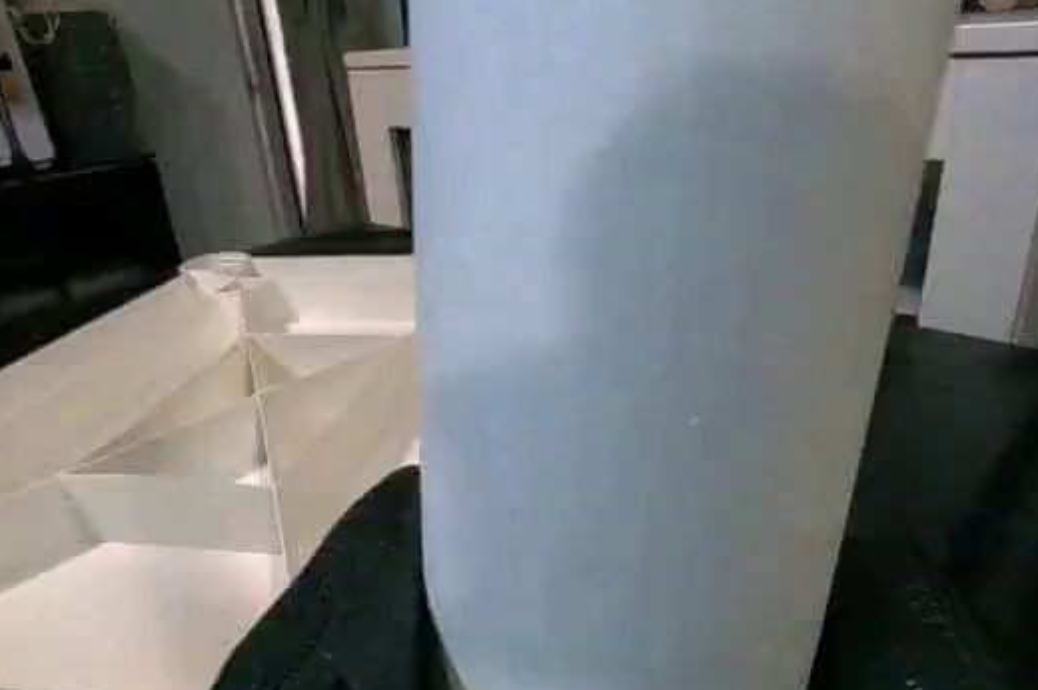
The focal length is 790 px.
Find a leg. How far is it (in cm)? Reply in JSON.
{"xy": [659, 349], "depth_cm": 5.5}
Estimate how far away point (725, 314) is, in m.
0.054
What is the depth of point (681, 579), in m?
0.062
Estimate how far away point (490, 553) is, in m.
0.066
